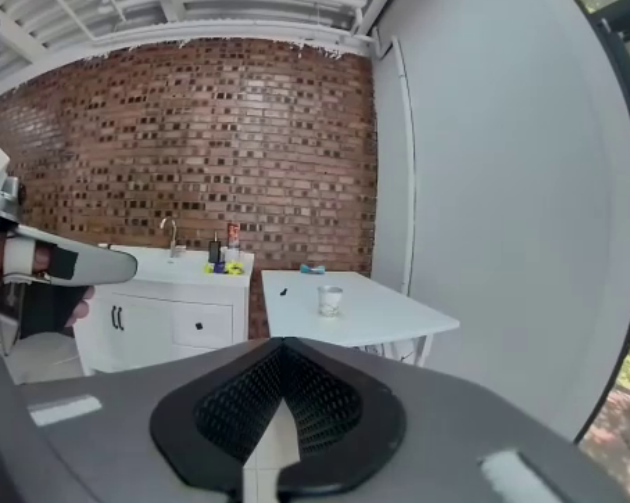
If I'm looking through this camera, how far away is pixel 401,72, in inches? 39.6 in
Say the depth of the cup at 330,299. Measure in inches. 23.8 in
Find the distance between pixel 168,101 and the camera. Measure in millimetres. 1008 mm
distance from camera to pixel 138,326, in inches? 29.6 in
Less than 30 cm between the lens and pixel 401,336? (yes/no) no
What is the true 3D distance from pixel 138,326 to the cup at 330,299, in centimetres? 91.0 cm
